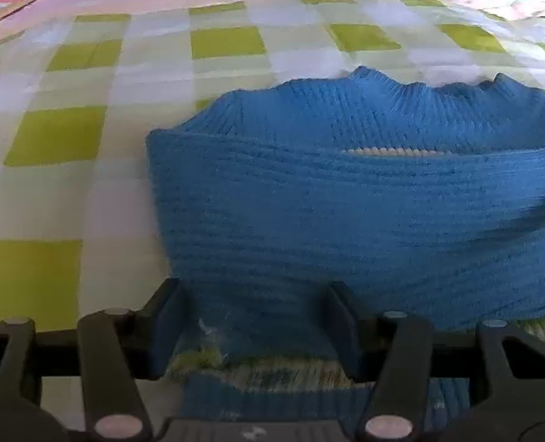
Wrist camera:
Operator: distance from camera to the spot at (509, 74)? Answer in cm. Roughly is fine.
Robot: 33 cm.
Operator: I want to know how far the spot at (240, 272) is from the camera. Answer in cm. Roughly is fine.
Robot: 17 cm.
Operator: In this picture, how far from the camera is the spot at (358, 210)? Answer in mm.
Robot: 191 mm.
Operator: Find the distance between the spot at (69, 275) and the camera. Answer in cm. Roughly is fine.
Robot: 18 cm.
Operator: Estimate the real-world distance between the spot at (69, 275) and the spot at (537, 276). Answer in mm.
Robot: 198 mm.
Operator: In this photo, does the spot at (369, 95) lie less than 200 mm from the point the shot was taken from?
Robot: Nope.
